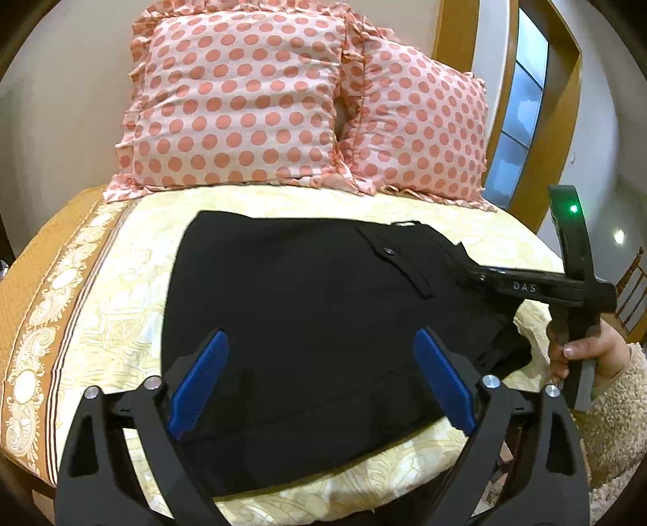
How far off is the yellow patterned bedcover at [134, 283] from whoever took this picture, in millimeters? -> 198 mm
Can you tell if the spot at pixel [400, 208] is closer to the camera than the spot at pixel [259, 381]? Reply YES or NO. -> NO
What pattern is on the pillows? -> The pillows have a pattern of pink dots on a paler pink background.
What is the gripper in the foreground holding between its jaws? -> The foreground gripper's jaws are open and nothing is held between them.
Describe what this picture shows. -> A black garment lies on a yellow patterned bedcover in front of two frilled pillows, with dark gripper jaws in the foreground and a hand holding a black device at the right.
